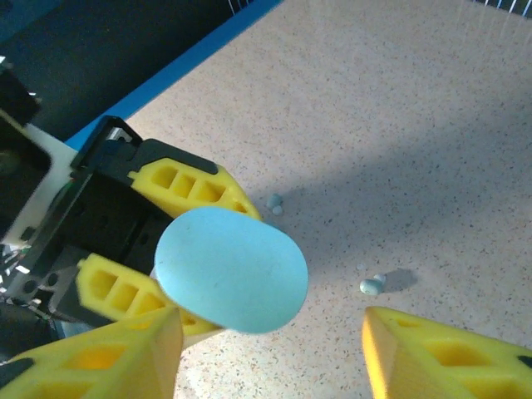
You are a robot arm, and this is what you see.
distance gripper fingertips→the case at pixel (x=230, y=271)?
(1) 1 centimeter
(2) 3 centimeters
(2)
